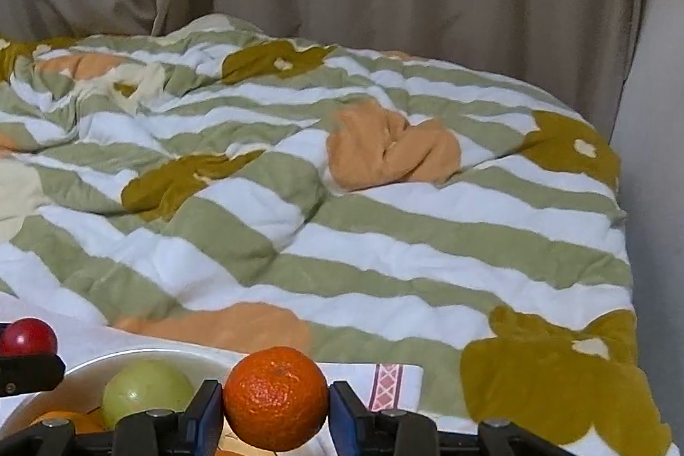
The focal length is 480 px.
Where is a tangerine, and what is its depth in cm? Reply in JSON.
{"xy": [274, 391], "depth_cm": 12.8}
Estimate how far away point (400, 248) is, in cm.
62.4
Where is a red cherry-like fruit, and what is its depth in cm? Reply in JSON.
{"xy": [27, 337], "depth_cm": 21.0}
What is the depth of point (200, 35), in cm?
107.7
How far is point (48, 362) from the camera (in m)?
0.21
